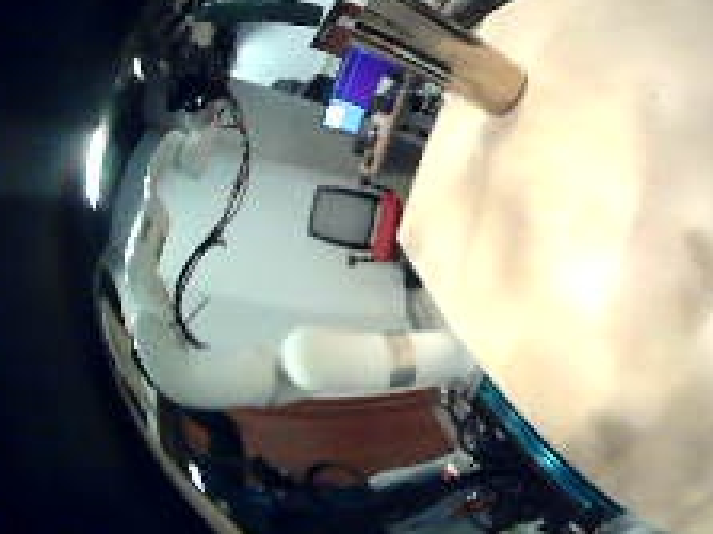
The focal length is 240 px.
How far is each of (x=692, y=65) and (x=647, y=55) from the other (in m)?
0.059

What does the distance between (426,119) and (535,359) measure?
4.464 ft

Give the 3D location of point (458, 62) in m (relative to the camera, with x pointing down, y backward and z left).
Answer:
(-0.280, -0.245, -0.100)

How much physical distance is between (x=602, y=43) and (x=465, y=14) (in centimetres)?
328.6

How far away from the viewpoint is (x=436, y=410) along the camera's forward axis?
165.2cm

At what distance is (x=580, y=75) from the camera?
0.144m

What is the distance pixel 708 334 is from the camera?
41 millimetres

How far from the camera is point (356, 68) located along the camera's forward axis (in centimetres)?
159.3

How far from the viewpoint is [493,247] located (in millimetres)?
308

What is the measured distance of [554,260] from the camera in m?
0.197

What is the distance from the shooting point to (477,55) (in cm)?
23.4

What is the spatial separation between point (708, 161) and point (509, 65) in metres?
0.324

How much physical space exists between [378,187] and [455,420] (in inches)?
68.43

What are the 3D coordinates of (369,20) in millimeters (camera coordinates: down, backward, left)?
(-298, -236, 37)

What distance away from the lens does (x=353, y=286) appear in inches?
87.34

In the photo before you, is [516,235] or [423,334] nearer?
[516,235]

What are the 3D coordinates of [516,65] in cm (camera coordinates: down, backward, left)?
(-32.2, -23.9, -20.3)

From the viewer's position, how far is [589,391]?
0.149m

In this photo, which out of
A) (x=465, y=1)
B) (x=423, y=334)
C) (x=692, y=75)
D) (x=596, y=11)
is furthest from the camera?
(x=465, y=1)

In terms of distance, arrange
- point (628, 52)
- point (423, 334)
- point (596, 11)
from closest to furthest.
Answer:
point (628, 52), point (596, 11), point (423, 334)

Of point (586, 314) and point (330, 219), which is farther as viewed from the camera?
point (330, 219)

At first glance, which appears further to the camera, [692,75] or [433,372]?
[433,372]

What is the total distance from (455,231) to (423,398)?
1.610 metres
